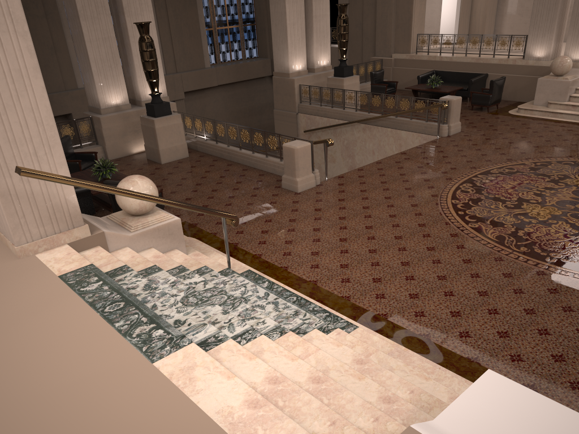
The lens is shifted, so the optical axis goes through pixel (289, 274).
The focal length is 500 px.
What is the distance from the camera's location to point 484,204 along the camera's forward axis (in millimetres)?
7991

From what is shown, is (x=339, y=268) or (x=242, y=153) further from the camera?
(x=242, y=153)

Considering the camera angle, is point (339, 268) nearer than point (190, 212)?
Yes

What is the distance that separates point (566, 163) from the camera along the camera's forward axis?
31.2ft

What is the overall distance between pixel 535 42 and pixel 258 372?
561 inches

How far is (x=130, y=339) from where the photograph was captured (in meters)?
3.67

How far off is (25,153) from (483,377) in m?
4.43

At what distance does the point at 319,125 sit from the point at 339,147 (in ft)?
3.03

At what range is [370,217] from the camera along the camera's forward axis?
777 centimetres

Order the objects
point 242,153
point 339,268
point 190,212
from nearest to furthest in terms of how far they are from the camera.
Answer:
point 339,268, point 190,212, point 242,153

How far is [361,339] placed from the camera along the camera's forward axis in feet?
15.9

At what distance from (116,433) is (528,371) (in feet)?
11.7

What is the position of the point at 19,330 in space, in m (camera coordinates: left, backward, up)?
(2.09, -3.86, -0.44)

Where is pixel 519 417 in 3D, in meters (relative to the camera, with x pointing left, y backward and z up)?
(-1.39, -3.01, -0.86)

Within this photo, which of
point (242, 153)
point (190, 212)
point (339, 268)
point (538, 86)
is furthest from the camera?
point (538, 86)

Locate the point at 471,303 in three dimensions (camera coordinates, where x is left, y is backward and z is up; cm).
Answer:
(-202, -554, -33)

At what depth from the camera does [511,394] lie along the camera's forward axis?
10.4ft

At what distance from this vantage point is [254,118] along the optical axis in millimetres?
22877

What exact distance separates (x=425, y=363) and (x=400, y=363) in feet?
1.12

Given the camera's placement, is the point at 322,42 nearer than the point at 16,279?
No

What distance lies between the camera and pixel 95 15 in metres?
10.6

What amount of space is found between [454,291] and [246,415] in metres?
3.62

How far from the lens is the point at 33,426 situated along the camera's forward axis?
296cm
